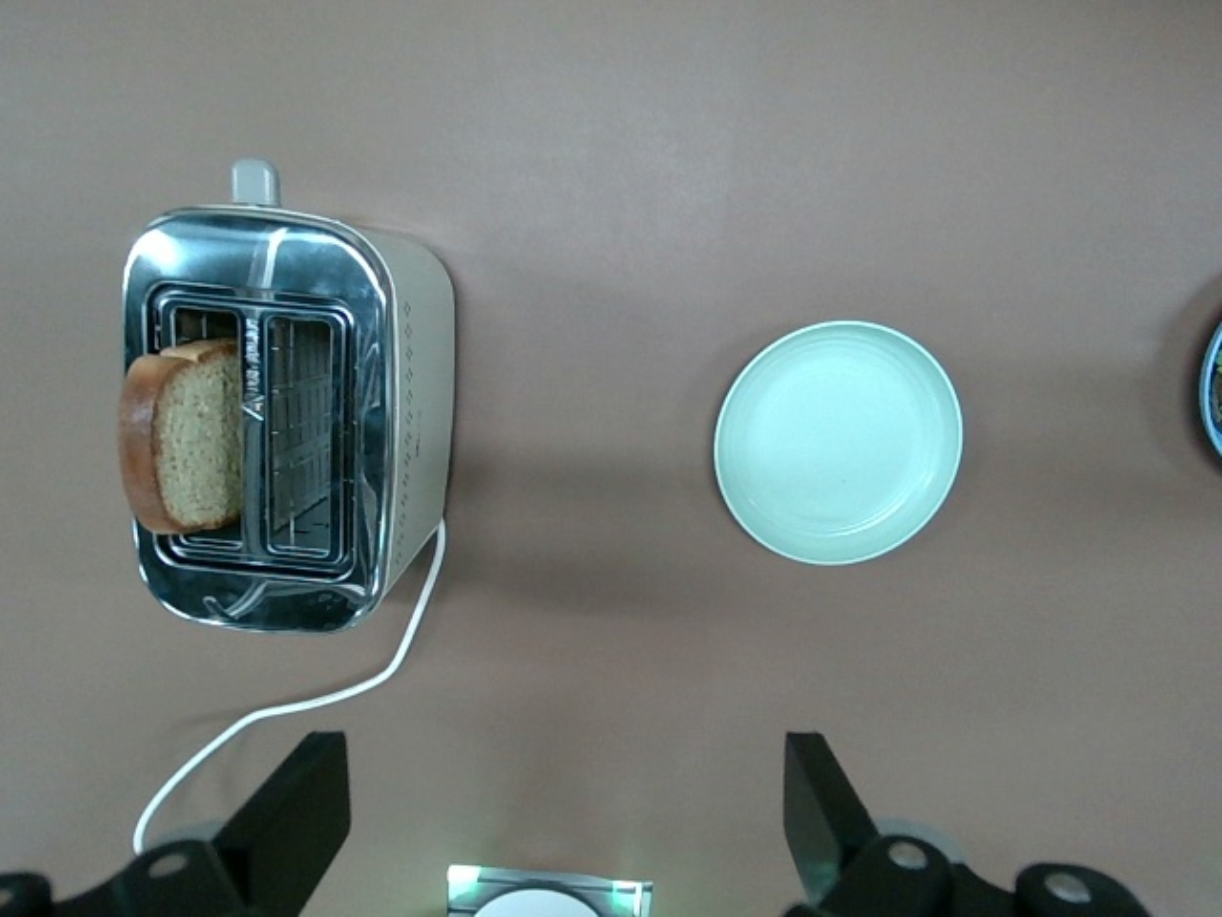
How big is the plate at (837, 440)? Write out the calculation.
Actual size ~ 19.9 cm
Edge pixels: (715, 443), (961, 443)
Size in pixels = 961 - 715 = 246 px
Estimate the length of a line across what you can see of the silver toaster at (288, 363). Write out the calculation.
Actual size ~ 24.5 cm
Edge pixels: (288, 211), (288, 629)
Size in pixels = 629 - 211 = 418 px
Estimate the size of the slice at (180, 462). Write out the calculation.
Actual size ~ 10.2 cm
Edge pixels: (178, 347), (182, 532)
Size in pixels = sqrt((182 - 178)**2 + (532 - 347)**2) = 185 px
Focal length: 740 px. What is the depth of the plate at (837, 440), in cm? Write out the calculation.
Depth = focal length * actual size / size in pixels = 740 * 19.9 / 246 = 59.9 cm
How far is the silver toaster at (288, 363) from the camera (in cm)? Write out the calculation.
Depth = focal length * actual size / size in pixels = 740 * 24.5 / 418 = 43.4 cm
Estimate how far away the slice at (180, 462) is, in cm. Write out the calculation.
Depth = focal length * actual size / size in pixels = 740 * 10.2 / 185 = 40.8 cm
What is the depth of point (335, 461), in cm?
42.9
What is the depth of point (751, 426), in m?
0.603
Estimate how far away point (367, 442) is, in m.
0.428
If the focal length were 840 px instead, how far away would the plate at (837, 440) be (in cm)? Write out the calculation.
Depth = focal length * actual size / size in pixels = 840 * 19.9 / 246 = 68.0 cm
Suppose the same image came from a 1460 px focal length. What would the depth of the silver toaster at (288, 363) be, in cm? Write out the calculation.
Depth = focal length * actual size / size in pixels = 1460 * 24.5 / 418 = 85.6 cm
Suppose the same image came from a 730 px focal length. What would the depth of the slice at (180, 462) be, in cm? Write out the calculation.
Depth = focal length * actual size / size in pixels = 730 * 10.2 / 185 = 40.2 cm
